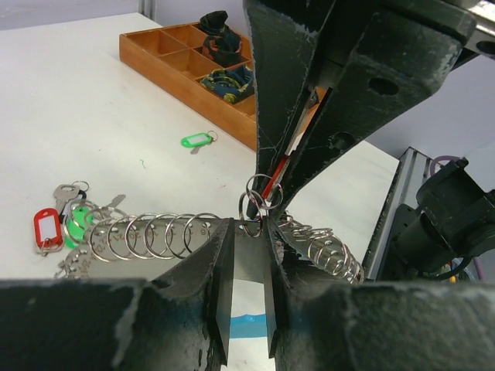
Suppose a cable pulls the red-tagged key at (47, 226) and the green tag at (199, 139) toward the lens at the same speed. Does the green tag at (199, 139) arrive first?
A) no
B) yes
A
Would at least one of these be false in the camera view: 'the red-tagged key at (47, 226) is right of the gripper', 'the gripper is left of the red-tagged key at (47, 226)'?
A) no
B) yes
B
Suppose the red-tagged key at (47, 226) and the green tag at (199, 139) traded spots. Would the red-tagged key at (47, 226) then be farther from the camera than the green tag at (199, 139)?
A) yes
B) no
A
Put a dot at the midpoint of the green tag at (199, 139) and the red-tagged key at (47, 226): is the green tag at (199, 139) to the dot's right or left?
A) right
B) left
A
